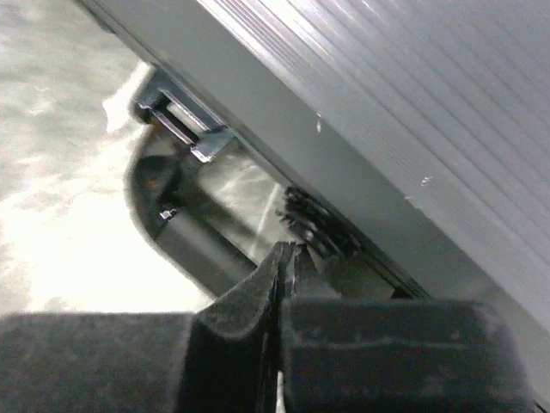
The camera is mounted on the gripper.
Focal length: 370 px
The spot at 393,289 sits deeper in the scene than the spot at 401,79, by 9.5 cm.
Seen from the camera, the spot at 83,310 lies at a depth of 17.7 cm.
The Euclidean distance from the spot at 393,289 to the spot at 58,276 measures 15.5 cm.
